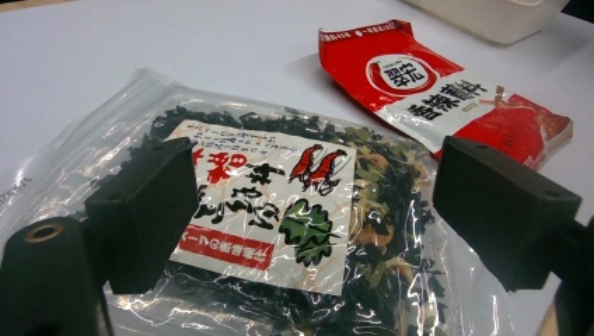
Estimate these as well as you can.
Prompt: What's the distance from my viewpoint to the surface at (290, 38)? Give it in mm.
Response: 340 mm

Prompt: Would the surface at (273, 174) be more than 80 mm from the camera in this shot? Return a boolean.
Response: True

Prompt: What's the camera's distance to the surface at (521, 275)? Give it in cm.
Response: 7.4 cm

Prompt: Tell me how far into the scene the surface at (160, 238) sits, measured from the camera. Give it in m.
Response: 0.077 m

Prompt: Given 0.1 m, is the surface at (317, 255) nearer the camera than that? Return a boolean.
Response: False

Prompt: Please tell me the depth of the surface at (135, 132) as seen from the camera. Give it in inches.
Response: 8.1 in

